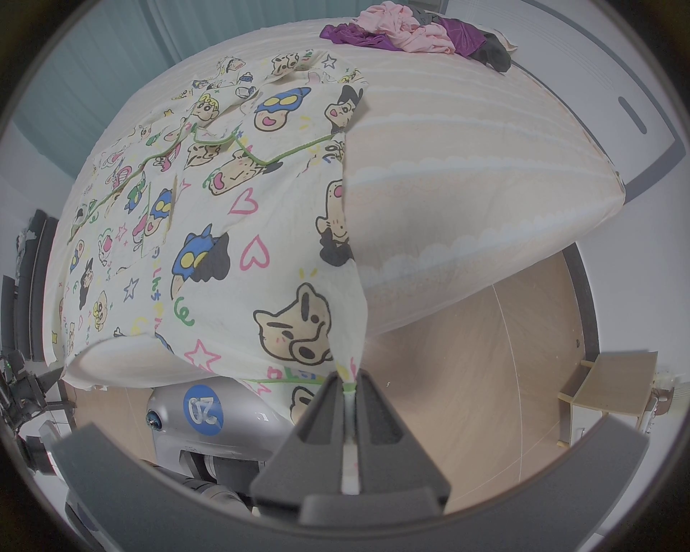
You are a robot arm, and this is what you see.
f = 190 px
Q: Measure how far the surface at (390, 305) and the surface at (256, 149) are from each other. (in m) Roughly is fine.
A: 0.16 m
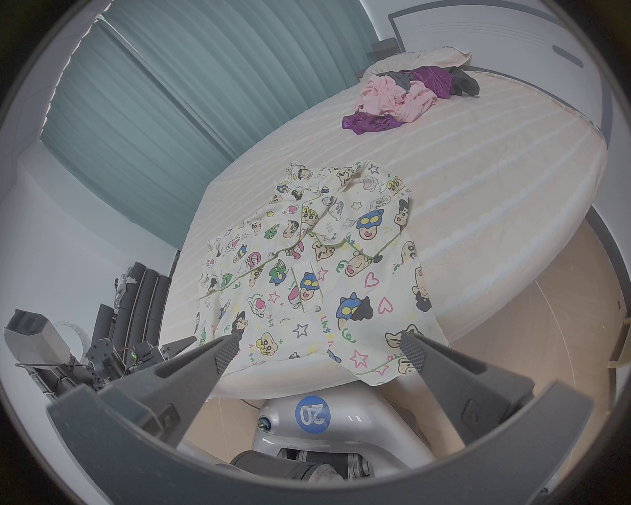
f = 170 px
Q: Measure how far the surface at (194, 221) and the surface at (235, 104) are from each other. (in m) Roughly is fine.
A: 1.07 m
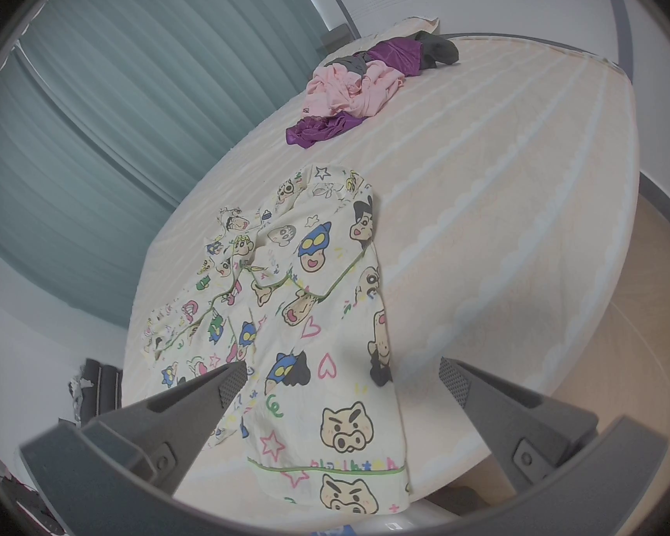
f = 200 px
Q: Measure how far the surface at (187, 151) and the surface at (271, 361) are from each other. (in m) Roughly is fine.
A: 1.60 m
